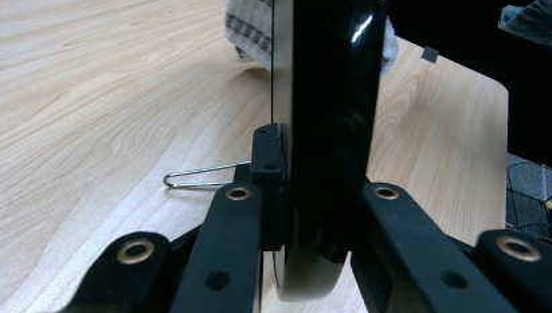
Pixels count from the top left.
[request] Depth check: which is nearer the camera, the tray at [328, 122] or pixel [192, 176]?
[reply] Weighing the tray at [328, 122] against pixel [192, 176] for camera distance, the nearer is the tray at [328, 122].
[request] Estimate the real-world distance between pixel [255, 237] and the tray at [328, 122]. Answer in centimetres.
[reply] The segment joining pixel [255, 237] and the tray at [328, 122] has a length of 2.9 cm.
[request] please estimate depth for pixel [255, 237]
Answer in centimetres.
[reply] The depth of pixel [255, 237] is 6.2 cm.
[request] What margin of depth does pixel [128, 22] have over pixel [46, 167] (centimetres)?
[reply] Along the optical axis, pixel [128, 22] is offset behind pixel [46, 167] by 14.1 cm.
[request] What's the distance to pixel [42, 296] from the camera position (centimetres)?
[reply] Seen from the camera, pixel [42, 296] lies at a depth of 14.3 cm.
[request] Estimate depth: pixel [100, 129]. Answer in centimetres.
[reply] The estimated depth of pixel [100, 129] from the camera is 21.9 cm.
